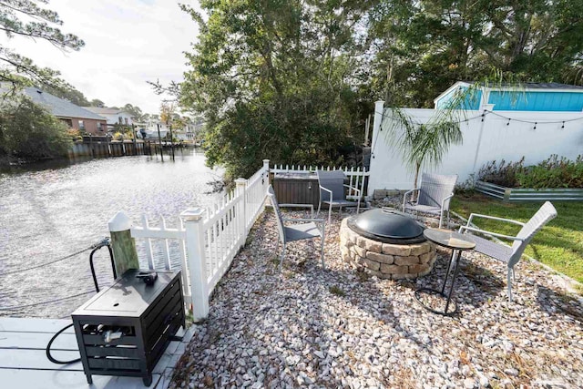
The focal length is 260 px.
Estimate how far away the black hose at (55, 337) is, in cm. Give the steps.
Endpoints: (65, 326), (73, 364)
Real size: about 27.8 cm
Size in the image = sqrt((73 - 65)^2 + (364 - 326)^2) = 39 px
Distance from the camera = focal length * real size / size in the image = 260 * 27.8 / 39 = 185.3 cm
